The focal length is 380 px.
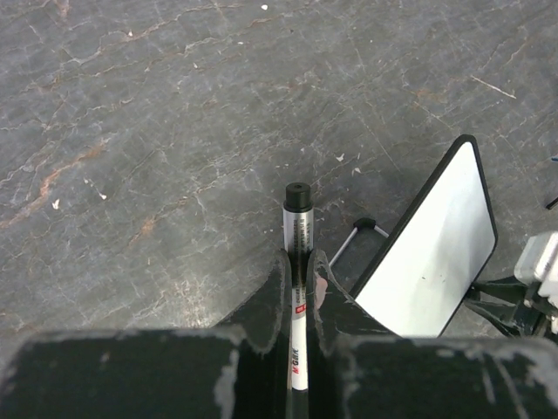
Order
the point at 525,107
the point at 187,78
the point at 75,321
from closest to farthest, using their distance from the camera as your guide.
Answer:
the point at 75,321 < the point at 187,78 < the point at 525,107

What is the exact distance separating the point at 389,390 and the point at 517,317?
1.125 ft

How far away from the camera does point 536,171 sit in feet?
1.528

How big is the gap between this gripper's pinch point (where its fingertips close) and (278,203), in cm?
28.5

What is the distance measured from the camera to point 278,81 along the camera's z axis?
446 millimetres

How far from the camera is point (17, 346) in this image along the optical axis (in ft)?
1.304

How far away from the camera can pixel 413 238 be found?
11.27 inches

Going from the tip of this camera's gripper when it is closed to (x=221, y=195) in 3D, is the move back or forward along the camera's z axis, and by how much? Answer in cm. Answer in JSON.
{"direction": "forward", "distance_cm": 27.9}

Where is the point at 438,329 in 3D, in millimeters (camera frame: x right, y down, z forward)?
(173, 130, 396)

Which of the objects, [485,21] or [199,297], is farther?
[485,21]

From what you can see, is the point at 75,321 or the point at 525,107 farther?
the point at 525,107

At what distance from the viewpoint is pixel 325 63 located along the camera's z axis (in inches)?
17.84

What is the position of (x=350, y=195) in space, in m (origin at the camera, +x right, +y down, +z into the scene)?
(0.085, -0.016, 0.441)

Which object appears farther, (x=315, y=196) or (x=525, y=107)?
(x=525, y=107)

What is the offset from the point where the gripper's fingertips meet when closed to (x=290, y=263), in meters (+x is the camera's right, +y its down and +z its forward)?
(-0.005, -0.001, -0.024)

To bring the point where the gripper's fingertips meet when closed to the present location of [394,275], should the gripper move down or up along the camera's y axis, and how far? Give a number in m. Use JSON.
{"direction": "down", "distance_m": 0.032}

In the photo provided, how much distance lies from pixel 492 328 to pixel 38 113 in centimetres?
57.5

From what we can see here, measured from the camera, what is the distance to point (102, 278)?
1.346 ft

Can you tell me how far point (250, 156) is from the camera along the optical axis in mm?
435

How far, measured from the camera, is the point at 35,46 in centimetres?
42.6

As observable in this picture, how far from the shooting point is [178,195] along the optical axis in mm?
424

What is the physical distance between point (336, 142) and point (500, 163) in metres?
0.215

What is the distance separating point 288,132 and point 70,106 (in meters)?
0.238

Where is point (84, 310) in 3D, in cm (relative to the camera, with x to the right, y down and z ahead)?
(-20.2, 10.5, 40.6)

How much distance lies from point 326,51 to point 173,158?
22.2 centimetres

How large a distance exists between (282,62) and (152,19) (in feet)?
0.510

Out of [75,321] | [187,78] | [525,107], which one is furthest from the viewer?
[525,107]
